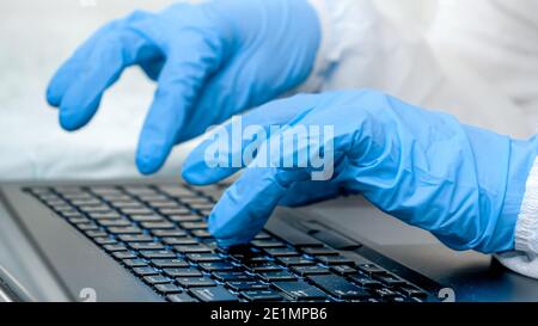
<question>Find the depth of the laptop keyboard.</question>
<answer>Approximately 812 mm.</answer>
<question>Find the depth of the black key seen at x=338, y=287.</question>
<answer>Approximately 775 mm.</answer>
<question>Find the depth of the spot at pixel x=415, y=147.</question>
<answer>Approximately 822 mm.</answer>
<question>Find the depth of the spot at pixel x=387, y=227.</question>
<answer>Approximately 925 mm.</answer>
<question>Find the depth of the spot at pixel x=377, y=151.</question>
<answer>Approximately 816 mm.</answer>
<question>Find the depth of the spot at pixel x=470, y=198.</question>
<answer>Approximately 815 mm.</answer>
<question>how far is it the laptop keyboard seen at x=202, y=264 to the black key seen at x=338, y=287</question>
<answer>Best guess: 80 mm.</answer>
<question>I'd like to know the distance between the spot at pixel x=470, y=198 and the spot at pixel x=377, y=151.</question>
<answer>Estimated: 56 mm.</answer>
